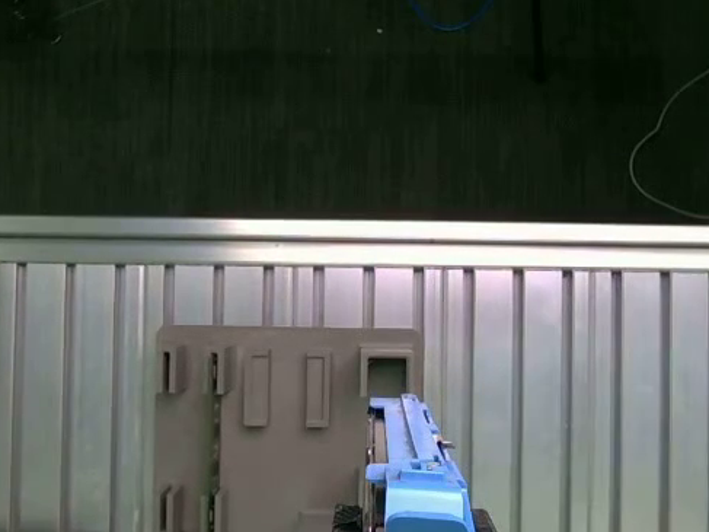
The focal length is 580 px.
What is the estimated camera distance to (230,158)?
4.269ft

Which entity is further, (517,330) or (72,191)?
(72,191)

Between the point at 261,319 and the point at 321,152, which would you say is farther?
the point at 321,152

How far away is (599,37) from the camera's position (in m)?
1.287

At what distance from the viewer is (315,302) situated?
0.458 m

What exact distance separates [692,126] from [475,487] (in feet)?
3.832

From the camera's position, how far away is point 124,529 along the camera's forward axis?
45.2cm

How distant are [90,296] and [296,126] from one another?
2.971ft

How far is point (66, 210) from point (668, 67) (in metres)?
1.393

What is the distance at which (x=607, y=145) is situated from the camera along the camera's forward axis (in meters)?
1.274

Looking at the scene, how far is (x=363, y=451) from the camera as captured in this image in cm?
44.0

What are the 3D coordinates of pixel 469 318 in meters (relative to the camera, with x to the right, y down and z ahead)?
(0.092, 0.042, 0.455)

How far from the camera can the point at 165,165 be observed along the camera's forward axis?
4.283 feet

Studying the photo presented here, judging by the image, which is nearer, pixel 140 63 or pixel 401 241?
pixel 401 241

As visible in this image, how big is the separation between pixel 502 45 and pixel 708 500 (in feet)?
3.585

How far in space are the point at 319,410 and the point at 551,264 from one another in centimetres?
21.5

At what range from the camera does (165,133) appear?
1.310m

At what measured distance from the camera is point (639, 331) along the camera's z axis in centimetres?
45.0

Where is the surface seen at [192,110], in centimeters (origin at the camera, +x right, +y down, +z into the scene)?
(-36.0, -34.7, 131.1)

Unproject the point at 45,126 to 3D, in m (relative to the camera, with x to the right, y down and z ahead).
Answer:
(-0.691, -0.313, 1.321)

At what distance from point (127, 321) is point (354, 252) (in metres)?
0.188
